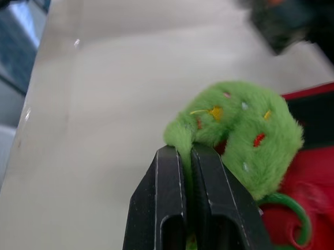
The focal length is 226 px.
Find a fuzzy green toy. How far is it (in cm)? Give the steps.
Pixel: (245, 135)
Edges: (164, 133), (302, 146)
Size in the image = sqrt((302 - 164)^2 + (146 - 133)^2) = 139 px
Real size ≈ 5.1 cm
Depth = focal length * real size / size in the image = 226 * 5.1 / 139 = 8.3 cm
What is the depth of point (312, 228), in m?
0.077
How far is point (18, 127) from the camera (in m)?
0.138
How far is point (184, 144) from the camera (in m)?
0.088
